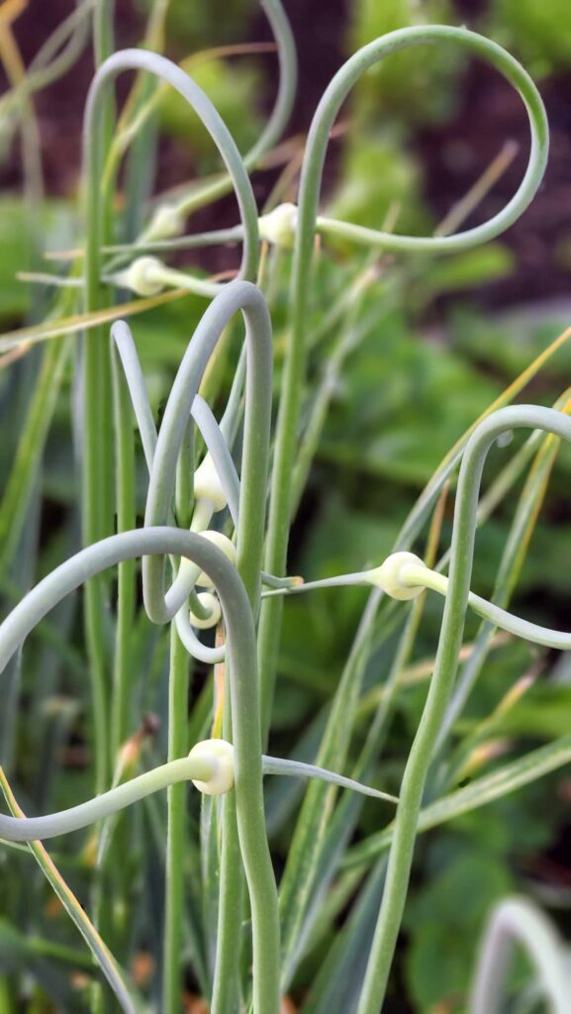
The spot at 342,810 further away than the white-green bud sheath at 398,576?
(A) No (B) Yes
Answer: B
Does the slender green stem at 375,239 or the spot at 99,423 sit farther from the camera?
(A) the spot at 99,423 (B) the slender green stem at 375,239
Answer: A
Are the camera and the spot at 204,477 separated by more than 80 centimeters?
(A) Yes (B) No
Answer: B
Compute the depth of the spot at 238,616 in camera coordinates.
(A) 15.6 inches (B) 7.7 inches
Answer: A
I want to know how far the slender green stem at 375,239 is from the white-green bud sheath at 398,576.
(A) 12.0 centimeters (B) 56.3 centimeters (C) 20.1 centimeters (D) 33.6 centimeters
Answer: A
